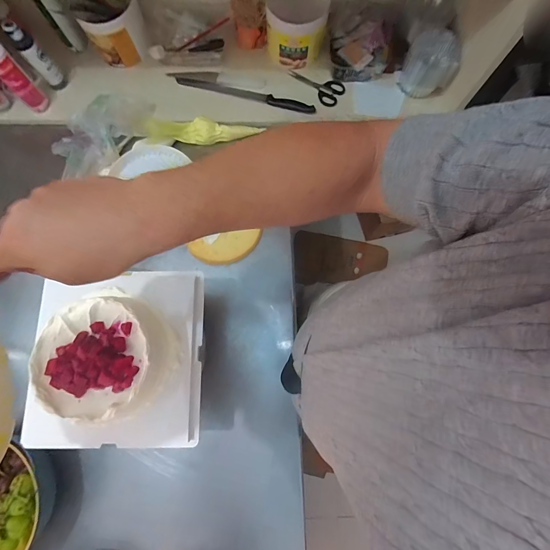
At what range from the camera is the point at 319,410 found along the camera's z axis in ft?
1.146

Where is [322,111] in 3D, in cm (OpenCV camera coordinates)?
(12.3, -42.0, 77.9)

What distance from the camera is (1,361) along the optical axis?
0.280 meters

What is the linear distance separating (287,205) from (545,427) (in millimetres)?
211

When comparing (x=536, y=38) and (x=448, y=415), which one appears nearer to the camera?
(x=448, y=415)

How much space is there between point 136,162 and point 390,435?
72.3 centimetres

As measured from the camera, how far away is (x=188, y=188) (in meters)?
0.218

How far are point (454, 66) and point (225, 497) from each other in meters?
1.048

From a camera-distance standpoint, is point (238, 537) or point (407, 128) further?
point (238, 537)

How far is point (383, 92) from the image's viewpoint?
791 mm

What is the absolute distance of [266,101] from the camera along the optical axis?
0.768 m

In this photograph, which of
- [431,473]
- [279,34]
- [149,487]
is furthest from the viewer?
[279,34]

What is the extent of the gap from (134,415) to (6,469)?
319 millimetres

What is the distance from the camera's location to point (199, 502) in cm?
58.8

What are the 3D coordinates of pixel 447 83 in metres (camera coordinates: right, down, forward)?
(0.415, -0.461, 0.731)

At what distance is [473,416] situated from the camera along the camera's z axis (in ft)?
0.623

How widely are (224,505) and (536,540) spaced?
1.891ft

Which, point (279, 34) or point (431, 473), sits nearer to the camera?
point (431, 473)

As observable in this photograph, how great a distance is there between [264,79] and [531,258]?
2.606 ft

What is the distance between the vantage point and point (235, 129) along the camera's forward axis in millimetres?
740

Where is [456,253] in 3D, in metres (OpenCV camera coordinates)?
(0.133, -0.016, 0.223)

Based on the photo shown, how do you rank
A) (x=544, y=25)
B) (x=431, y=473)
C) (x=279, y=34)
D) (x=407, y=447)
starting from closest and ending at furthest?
(x=431, y=473)
(x=407, y=447)
(x=544, y=25)
(x=279, y=34)

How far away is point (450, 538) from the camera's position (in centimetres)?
18.3
